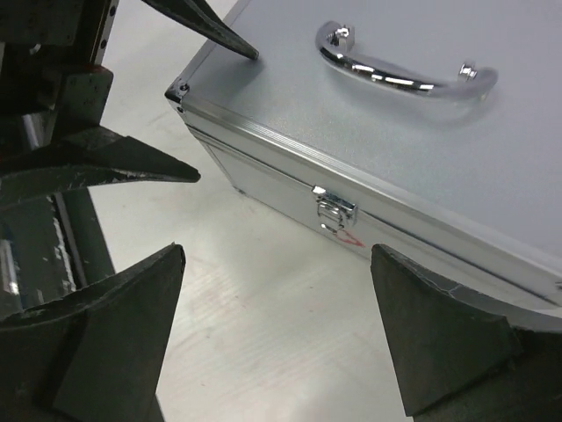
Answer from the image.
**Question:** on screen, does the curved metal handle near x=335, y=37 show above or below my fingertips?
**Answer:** above

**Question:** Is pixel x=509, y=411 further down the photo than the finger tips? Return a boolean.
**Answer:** true

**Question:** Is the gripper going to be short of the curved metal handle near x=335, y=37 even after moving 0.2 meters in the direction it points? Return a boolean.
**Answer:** false

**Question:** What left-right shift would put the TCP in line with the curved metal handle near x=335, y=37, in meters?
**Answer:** right 0.033 meters

